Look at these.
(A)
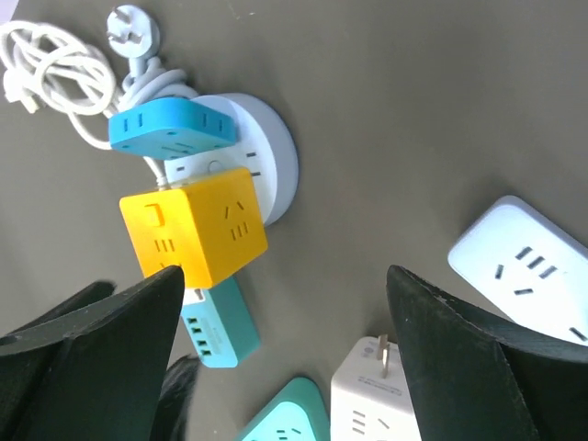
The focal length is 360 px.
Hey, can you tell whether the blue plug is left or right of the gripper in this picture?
left
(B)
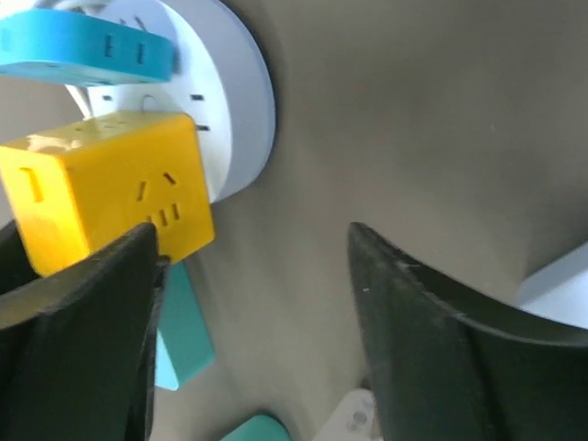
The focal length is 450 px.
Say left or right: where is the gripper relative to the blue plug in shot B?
right
